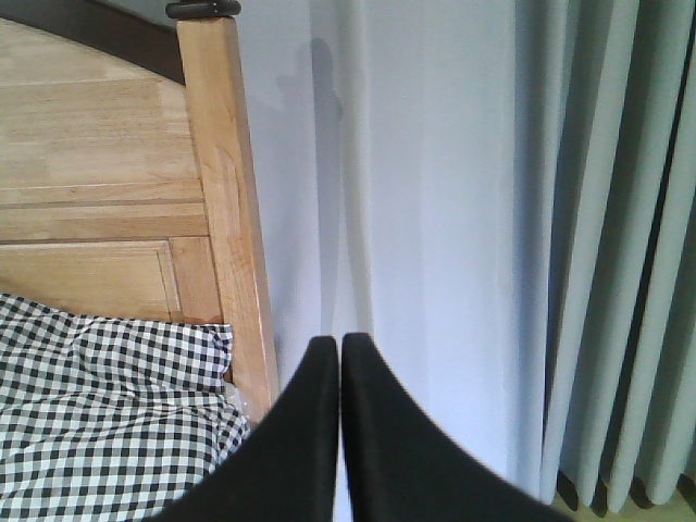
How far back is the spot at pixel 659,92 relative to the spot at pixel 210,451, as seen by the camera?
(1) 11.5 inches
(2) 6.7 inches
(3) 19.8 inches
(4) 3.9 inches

2

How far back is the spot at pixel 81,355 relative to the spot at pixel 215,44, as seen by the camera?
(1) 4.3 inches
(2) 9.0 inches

1

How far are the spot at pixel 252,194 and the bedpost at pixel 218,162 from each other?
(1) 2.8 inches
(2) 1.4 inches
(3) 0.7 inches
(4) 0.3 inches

1

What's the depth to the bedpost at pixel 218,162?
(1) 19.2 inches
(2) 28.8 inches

2

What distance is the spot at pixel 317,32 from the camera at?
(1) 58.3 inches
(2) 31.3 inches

2

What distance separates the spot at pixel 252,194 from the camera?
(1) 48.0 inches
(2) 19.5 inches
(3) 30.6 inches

3

